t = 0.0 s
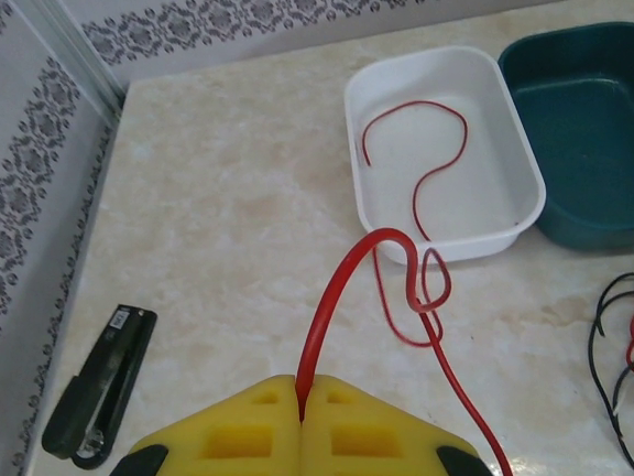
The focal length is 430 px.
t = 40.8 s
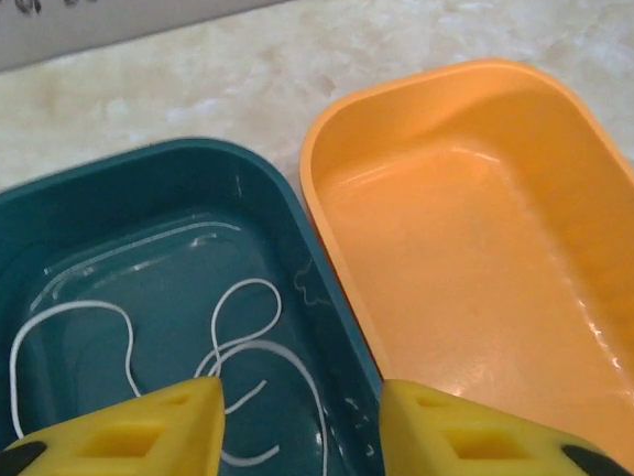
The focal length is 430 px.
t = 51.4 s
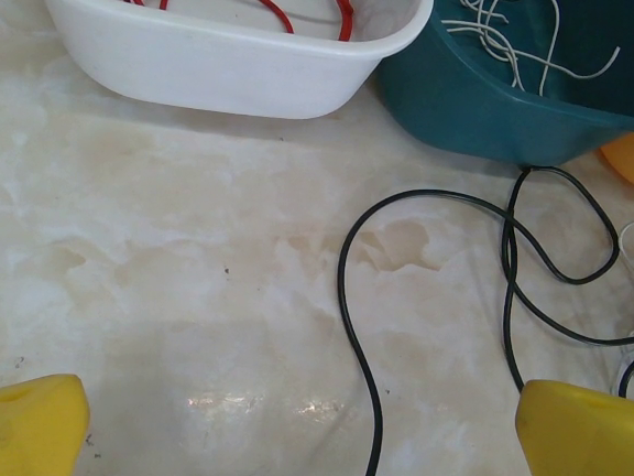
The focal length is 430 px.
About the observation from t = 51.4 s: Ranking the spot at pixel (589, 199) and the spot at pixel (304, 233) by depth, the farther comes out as the spot at pixel (589, 199).
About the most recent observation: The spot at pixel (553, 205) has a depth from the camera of 26.9 cm.
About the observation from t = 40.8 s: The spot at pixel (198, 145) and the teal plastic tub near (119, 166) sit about 3.7 cm from each other.
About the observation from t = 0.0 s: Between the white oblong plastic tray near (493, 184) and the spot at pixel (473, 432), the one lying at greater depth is the white oblong plastic tray near (493, 184).
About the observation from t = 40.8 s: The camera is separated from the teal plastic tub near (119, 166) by 19.5 cm.
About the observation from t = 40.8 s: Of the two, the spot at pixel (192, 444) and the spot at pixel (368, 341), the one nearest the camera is the spot at pixel (192, 444).
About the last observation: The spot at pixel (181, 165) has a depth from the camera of 19.3 cm.
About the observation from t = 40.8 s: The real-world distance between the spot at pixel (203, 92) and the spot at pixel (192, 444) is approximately 26.6 cm.
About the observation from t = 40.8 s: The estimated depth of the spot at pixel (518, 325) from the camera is 25.3 cm.
